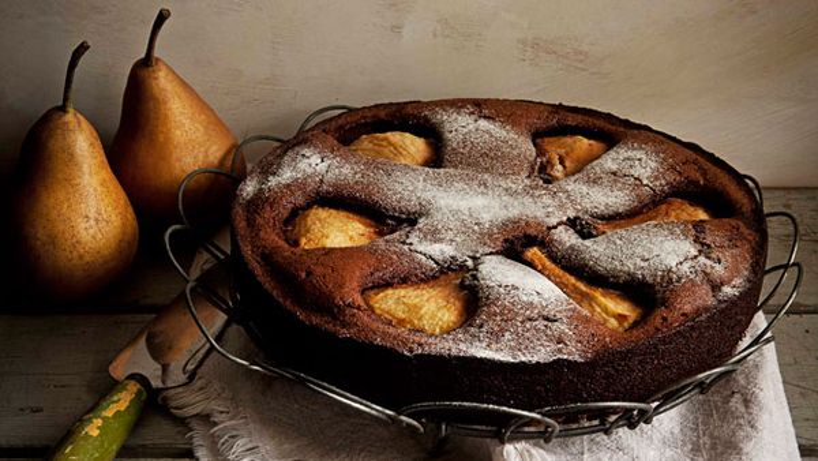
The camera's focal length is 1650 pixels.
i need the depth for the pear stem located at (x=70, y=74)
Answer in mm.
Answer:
804
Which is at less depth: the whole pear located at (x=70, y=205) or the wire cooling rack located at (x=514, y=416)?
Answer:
wire cooling rack
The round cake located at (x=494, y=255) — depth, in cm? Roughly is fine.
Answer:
76
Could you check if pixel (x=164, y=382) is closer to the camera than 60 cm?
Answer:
No
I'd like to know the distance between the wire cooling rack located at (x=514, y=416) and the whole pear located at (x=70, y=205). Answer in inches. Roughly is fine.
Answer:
10
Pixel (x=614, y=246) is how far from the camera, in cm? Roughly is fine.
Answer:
76
